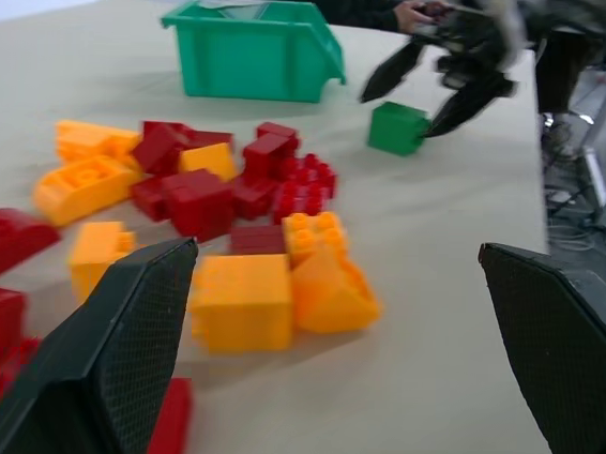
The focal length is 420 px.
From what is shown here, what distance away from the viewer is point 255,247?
0.225 metres

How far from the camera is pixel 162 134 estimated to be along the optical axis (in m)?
0.284

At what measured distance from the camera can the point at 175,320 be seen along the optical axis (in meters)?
0.085

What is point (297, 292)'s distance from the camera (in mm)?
190

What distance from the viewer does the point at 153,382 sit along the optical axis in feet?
0.242

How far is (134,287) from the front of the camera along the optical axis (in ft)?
0.229

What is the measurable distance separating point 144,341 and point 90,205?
0.224 m

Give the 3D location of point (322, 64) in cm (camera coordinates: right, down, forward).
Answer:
(1.9, -15.8, 41.0)

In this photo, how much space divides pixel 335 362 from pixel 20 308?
0.462ft

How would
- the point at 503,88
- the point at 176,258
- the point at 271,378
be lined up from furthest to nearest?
the point at 503,88 > the point at 271,378 > the point at 176,258

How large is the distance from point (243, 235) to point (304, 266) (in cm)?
5.4

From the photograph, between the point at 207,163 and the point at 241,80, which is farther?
the point at 241,80

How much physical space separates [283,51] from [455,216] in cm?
24.0

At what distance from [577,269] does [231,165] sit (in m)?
0.246

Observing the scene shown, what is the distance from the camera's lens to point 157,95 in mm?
444

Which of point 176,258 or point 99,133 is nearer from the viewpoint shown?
point 176,258

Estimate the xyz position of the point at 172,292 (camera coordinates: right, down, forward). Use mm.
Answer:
(-26, 13, 85)

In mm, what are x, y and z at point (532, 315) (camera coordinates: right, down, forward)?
(44, 17, 79)

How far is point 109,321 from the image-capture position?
6.3 cm

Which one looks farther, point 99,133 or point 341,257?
point 99,133

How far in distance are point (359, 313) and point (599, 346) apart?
0.132 meters

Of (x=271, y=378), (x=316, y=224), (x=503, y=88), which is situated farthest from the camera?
(x=503, y=88)

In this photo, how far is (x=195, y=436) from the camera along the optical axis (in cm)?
14.9
